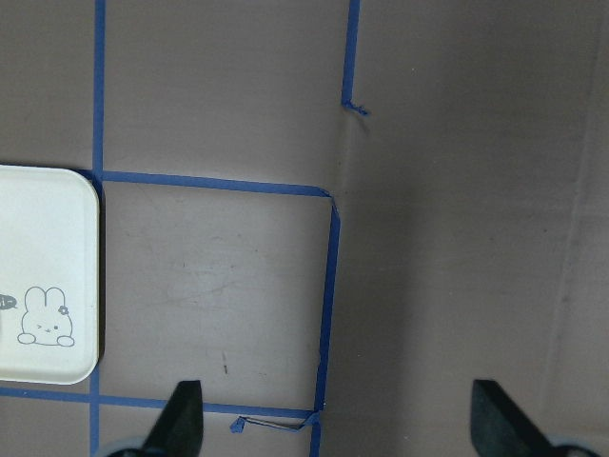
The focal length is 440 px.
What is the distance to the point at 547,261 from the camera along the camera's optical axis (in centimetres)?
45.2

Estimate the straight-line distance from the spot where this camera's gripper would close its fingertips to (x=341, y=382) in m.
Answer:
0.329

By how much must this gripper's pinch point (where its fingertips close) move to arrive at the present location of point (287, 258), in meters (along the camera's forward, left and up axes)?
(0.292, 0.032, 0.029)

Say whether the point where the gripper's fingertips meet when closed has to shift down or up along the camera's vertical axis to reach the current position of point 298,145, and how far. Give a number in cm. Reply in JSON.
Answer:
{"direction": "up", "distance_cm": 14.2}

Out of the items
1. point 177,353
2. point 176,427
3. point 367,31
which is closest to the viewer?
point 176,427

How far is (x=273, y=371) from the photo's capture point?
470 millimetres

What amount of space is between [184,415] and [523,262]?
41.7 cm

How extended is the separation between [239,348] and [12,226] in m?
0.262

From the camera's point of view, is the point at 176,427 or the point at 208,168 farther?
the point at 208,168

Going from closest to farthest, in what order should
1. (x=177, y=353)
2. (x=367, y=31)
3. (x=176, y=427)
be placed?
(x=176, y=427), (x=367, y=31), (x=177, y=353)

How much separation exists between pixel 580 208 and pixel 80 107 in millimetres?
508

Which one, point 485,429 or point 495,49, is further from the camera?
point 495,49

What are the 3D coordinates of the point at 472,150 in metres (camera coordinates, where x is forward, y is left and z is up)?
(0.436, -0.164, 0.079)

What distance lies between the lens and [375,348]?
0.466 meters

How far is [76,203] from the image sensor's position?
443 mm

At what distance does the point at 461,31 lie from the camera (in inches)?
16.56

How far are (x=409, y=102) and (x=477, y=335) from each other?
9.85 inches

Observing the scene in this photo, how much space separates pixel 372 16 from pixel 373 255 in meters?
0.231

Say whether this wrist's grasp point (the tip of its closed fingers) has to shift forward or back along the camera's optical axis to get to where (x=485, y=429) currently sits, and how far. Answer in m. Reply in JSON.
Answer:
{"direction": "back", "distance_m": 0.026}

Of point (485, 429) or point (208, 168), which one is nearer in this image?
point (485, 429)

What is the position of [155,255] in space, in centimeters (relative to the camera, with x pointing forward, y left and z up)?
(45.2, 15.5, -2.6)

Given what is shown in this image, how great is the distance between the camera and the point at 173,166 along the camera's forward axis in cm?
43.9

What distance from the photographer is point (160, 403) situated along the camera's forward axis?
0.475 metres

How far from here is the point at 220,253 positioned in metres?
0.452

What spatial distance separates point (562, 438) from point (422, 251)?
264 mm

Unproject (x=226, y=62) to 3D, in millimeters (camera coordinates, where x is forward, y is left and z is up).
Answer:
(425, 77, 162)

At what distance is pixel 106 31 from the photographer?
42.1 cm
